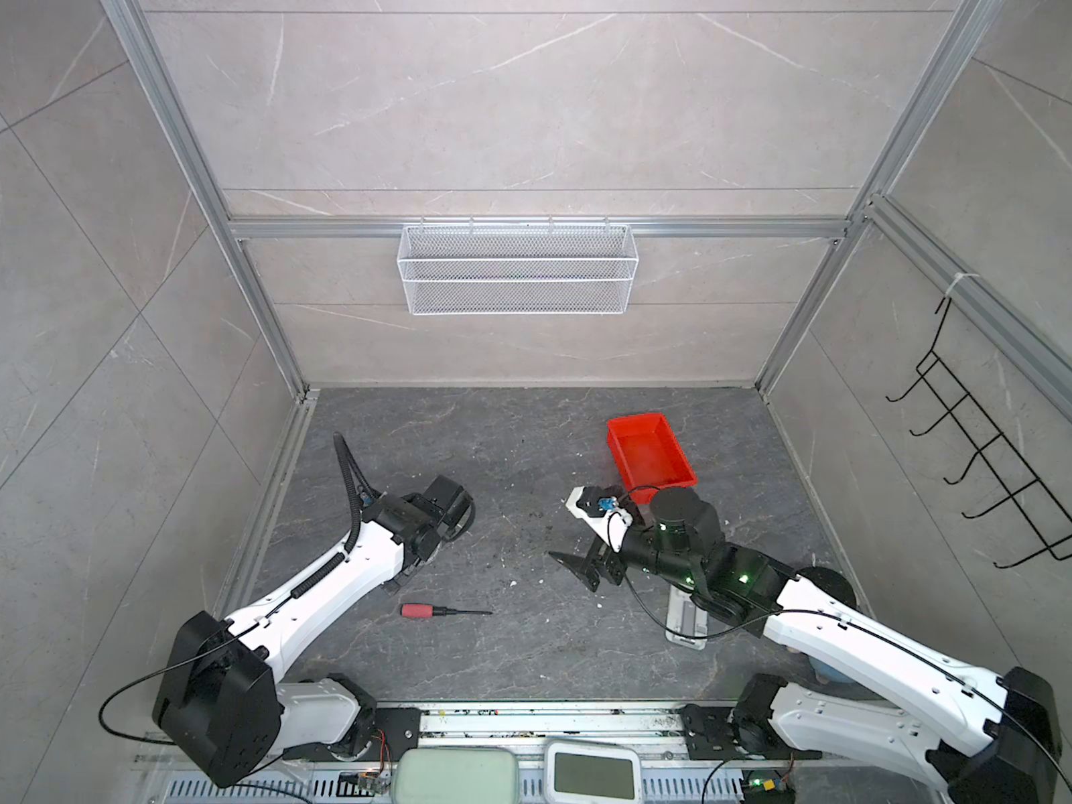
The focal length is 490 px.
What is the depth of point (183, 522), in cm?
80.1
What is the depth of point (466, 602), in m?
0.883
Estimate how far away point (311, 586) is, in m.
0.471
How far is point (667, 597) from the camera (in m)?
0.885
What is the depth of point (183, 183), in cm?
84.5
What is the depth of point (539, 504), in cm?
101.6
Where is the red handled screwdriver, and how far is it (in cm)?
(408, 610), 85.8 cm
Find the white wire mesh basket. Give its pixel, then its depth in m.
(577, 271), 0.912 m
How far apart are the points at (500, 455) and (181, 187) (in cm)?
76.7
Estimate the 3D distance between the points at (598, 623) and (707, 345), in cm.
70.7
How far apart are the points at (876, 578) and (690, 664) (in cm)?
41.6
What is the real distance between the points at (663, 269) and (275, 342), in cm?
87.8
